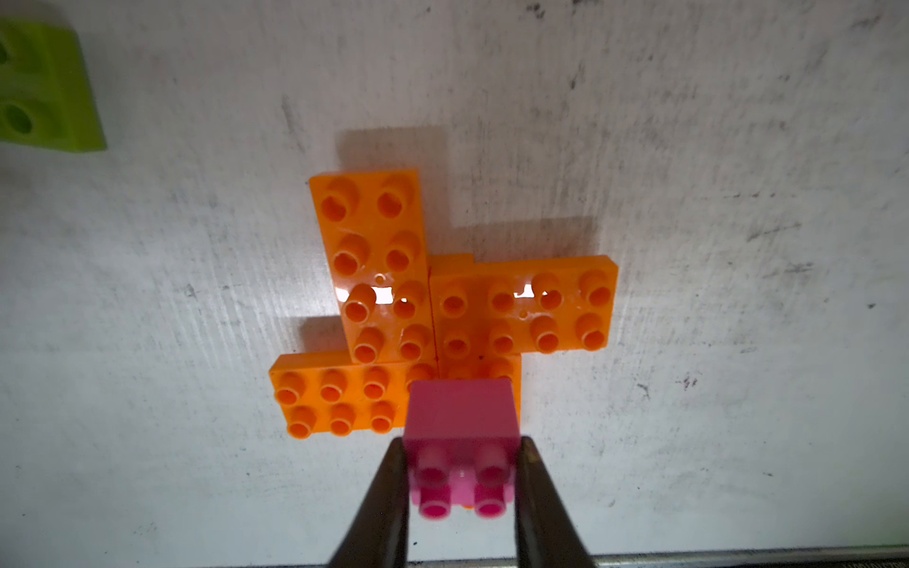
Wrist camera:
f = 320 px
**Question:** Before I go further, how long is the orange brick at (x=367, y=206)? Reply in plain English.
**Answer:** Maybe 61 mm.

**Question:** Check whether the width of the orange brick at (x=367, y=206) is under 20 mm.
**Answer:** no

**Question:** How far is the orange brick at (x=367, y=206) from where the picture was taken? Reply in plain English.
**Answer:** About 97 mm from the camera.

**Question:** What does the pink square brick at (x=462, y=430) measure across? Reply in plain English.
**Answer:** Roughly 33 mm.

